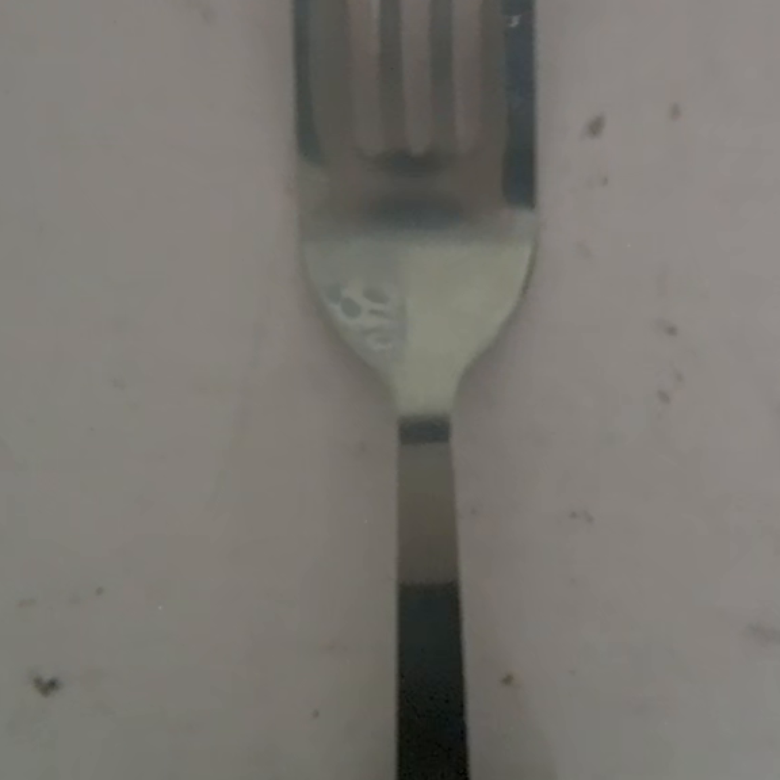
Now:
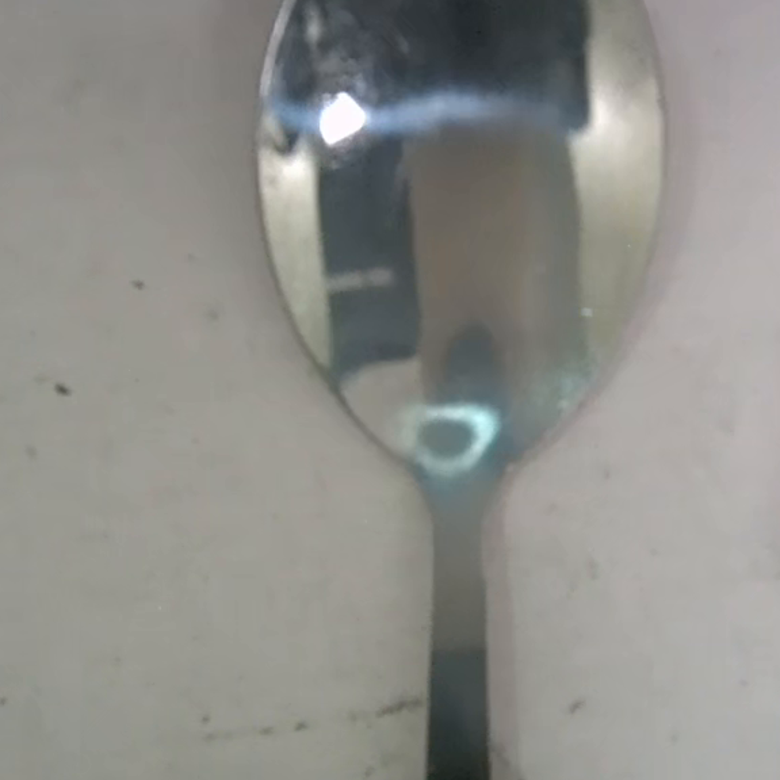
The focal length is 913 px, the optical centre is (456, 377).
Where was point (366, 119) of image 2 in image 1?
out of view
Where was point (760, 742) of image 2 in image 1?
out of view
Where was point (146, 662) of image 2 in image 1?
out of view
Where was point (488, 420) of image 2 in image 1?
moved
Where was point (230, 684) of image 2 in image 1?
out of view
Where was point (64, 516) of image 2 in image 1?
out of view
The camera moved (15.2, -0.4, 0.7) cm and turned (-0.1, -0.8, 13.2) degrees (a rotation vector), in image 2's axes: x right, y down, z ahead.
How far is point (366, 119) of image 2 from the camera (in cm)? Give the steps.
In image 1: out of view, so can't triangulate
Depth ≈ 8.3 cm
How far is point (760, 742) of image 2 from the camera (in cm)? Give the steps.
In image 1: out of view, so can't triangulate
Depth ≈ 9.7 cm
